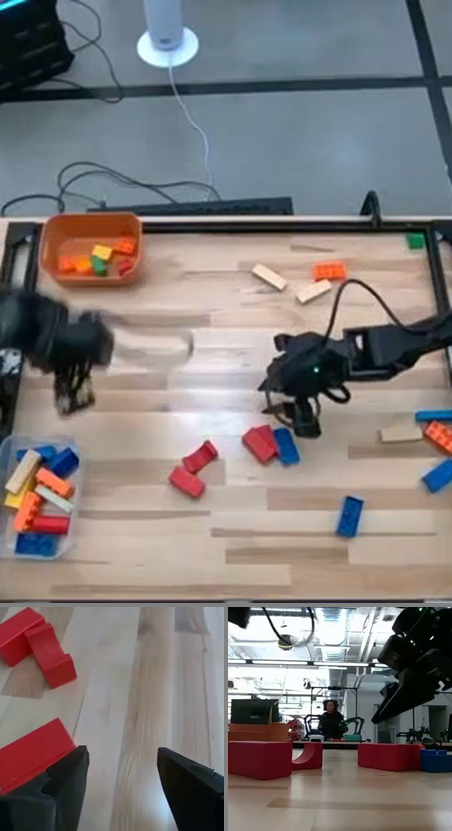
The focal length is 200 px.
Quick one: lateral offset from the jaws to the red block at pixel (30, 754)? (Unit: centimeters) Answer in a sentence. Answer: Taken left-right from the claw, the red block at pixel (30, 754) is located 6.6cm to the left.
